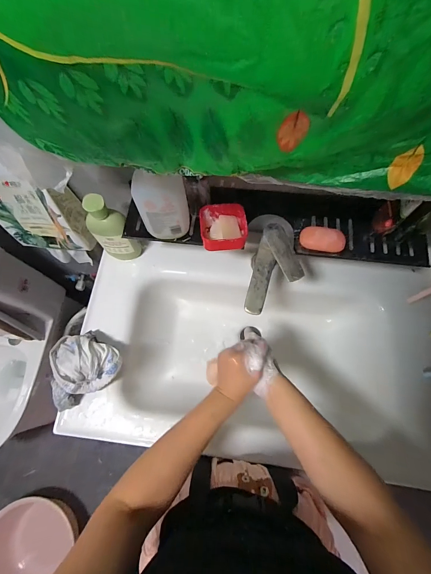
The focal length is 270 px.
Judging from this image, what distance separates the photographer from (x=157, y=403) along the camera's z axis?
691 mm

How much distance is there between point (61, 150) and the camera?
265mm

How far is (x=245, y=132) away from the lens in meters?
0.222

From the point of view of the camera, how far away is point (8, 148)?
303 mm

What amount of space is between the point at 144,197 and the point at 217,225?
14.6 cm

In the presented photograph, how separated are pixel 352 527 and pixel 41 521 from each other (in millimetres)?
1433

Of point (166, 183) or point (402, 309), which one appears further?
point (402, 309)

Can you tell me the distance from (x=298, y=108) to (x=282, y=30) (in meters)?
0.054

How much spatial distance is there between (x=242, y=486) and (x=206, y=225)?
457 millimetres

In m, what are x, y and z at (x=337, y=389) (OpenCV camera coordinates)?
(0.305, 0.259, 0.695)

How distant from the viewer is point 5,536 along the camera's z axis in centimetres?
106.3

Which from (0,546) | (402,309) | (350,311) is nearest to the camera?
(402,309)

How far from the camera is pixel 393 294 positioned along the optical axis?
0.641 metres

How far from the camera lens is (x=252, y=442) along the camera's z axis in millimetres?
543

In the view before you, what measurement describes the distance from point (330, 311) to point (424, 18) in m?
0.638

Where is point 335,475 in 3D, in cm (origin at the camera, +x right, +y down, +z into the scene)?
(15.0, 23.7, 34.6)

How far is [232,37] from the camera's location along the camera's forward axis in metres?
0.154

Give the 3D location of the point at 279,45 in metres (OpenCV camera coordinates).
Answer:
(0.036, -0.135, 0.156)

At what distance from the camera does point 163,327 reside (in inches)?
29.41

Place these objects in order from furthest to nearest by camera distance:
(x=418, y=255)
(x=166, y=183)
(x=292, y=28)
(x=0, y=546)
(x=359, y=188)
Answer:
(x=0, y=546), (x=418, y=255), (x=166, y=183), (x=359, y=188), (x=292, y=28)

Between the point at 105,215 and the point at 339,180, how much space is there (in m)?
0.441

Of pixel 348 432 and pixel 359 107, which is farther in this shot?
pixel 348 432

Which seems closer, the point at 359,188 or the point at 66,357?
the point at 359,188
